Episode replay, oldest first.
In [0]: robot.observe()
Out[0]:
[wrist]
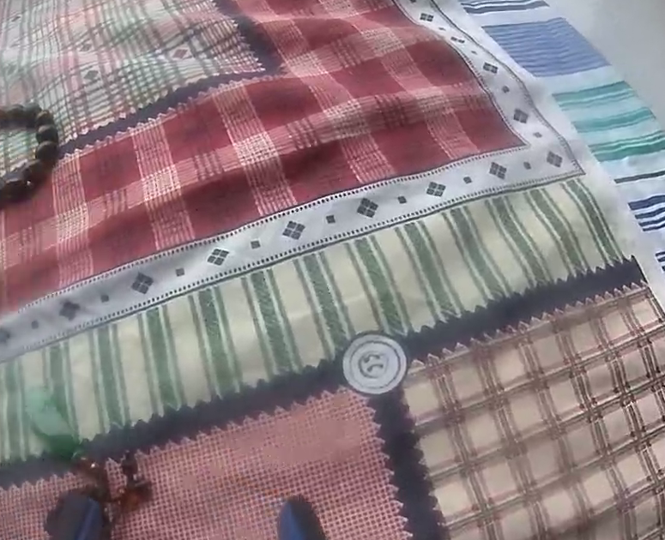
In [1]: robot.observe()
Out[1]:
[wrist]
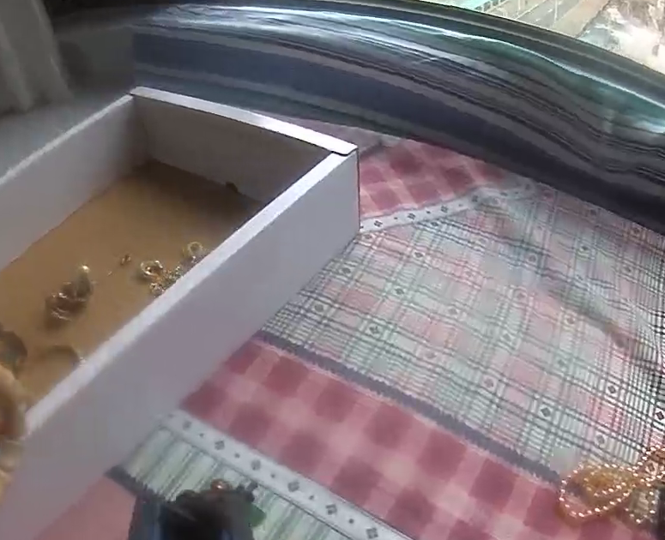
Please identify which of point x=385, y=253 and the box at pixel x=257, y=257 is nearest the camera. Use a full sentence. Out of point x=385, y=253 and the box at pixel x=257, y=257, closest to the camera is the box at pixel x=257, y=257.
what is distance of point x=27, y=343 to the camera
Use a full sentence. In this image, the depth of point x=27, y=343 is roughly 43.5 cm.
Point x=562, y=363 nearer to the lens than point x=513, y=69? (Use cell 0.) yep
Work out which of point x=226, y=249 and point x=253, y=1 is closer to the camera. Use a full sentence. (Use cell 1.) Looking at point x=226, y=249 and point x=253, y=1, what sits nearer the lens is point x=226, y=249.
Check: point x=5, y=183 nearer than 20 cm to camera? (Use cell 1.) nope
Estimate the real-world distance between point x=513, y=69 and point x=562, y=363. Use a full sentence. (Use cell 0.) The segment joining point x=513, y=69 and point x=562, y=363 has a length of 16.6 cm.
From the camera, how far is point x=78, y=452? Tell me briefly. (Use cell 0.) The distance from the camera to point x=78, y=452 is 16.6 cm.
